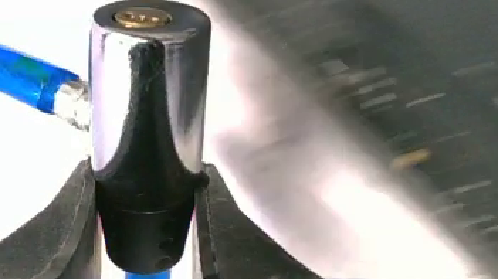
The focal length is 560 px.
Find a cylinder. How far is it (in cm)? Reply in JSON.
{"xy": [149, 44], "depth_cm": 10.1}
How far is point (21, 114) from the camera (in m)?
0.22
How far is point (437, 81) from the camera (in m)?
0.13
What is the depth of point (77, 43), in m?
0.19
